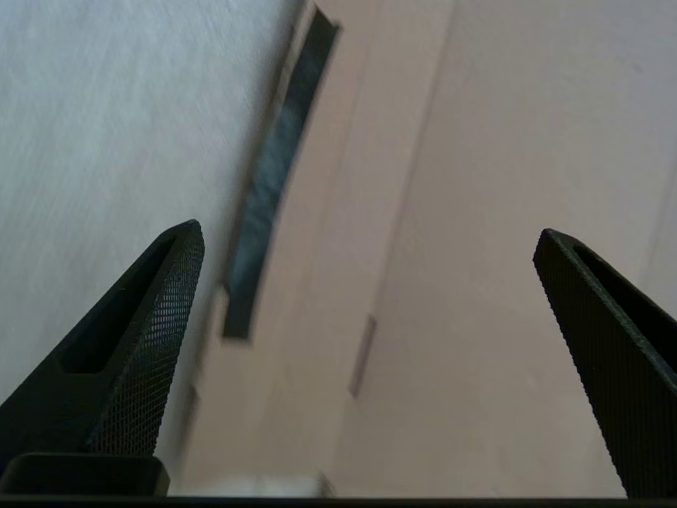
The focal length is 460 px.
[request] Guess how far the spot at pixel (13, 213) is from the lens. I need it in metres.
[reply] 0.18 m.
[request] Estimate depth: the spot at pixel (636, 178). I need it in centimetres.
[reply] It's roughly 26 cm from the lens.
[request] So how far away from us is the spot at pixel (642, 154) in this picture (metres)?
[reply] It's roughly 0.26 m from the lens.
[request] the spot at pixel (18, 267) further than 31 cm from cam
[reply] Nope
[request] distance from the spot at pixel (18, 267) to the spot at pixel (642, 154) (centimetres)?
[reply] Just about 32 cm.
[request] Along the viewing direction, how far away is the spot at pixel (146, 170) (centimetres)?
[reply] Somewhere near 20 cm.
